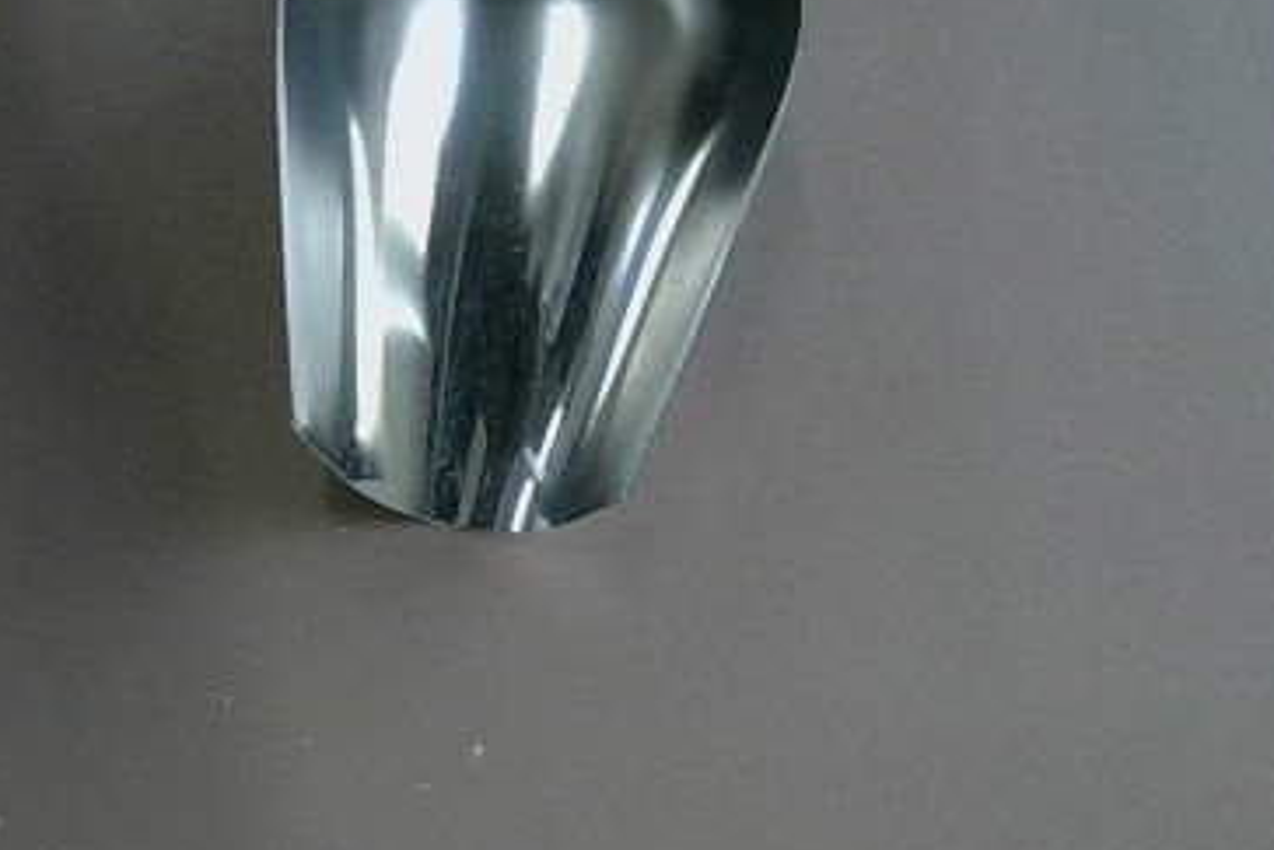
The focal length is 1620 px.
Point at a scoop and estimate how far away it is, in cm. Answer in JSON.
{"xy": [526, 155], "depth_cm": 31.4}
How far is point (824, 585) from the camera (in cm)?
34.0
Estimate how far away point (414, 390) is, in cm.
32.0
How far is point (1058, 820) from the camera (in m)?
0.343
